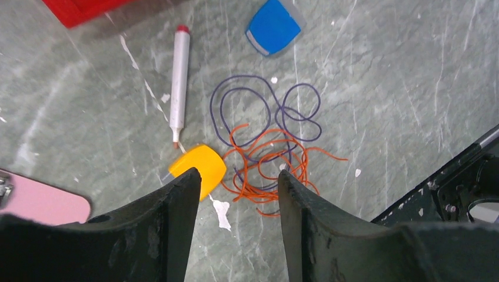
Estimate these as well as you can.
**So how far away from us is the white marker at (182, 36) in this picture, in metres?**
0.226 meters

**Hey, is the hand aimed at the white marker to within about 0.03 meters? True or false?**
False

**Advance the TCP 0.04 meters along its approach direction: would it remain short of the yellow block at (202, 158)? True or false?**
True

**Is the blue block at (276, 24) sitting left or right of the fingertips?**
Right

**Would moving the gripper 0.065 meters in its pointing direction leave it still before the blue block at (276, 24)? True or false?**
True

